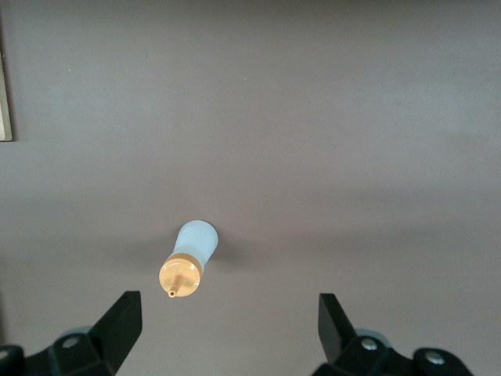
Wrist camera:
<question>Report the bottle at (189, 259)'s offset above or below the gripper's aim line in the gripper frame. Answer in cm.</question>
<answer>The gripper should go 5.6 cm down.</answer>
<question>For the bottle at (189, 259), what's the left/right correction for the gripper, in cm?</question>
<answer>About 6.9 cm left.</answer>
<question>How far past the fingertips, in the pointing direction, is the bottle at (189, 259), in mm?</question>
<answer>Roughly 220 mm ahead of the tips.</answer>
